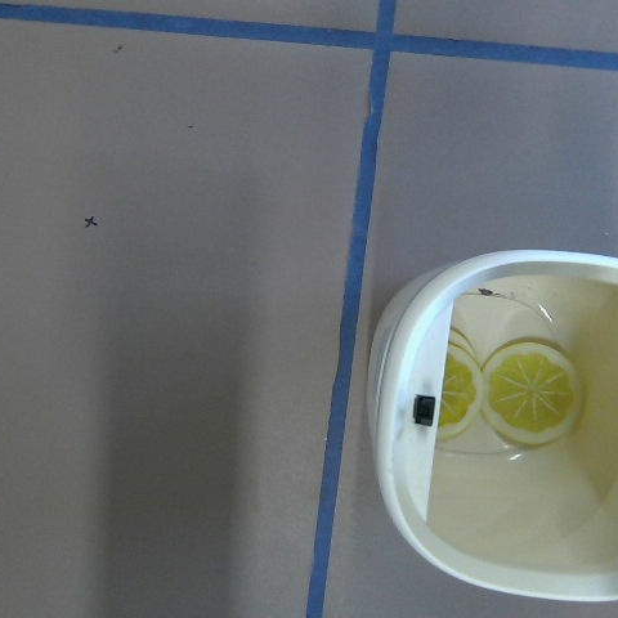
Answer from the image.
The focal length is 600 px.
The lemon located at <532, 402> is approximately 2.1 inches in width.
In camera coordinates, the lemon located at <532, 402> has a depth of 14.0 inches.
